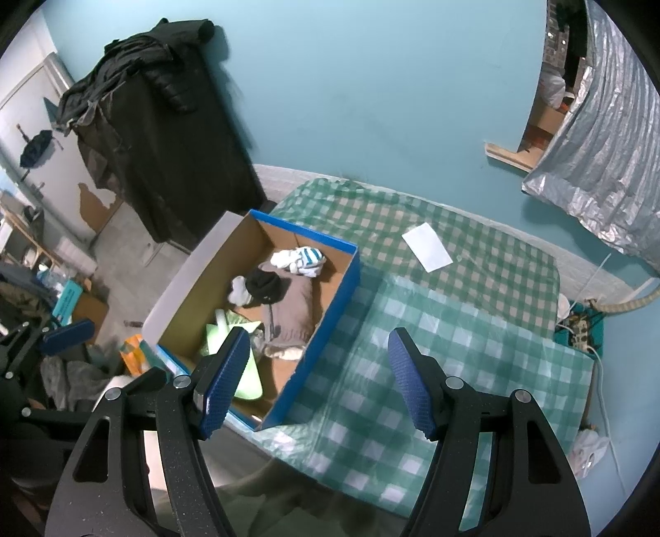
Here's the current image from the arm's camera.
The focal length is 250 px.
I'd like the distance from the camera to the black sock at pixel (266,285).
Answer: 422 millimeters.
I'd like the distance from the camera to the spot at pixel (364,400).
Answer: 366 millimeters.
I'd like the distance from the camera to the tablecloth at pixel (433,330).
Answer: 404 millimeters.
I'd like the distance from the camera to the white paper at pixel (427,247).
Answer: 846 millimeters.
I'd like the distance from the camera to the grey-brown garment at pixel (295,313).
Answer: 402 millimeters.
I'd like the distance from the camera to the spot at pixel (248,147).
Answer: 1090 millimeters.
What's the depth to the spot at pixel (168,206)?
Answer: 844 millimeters.
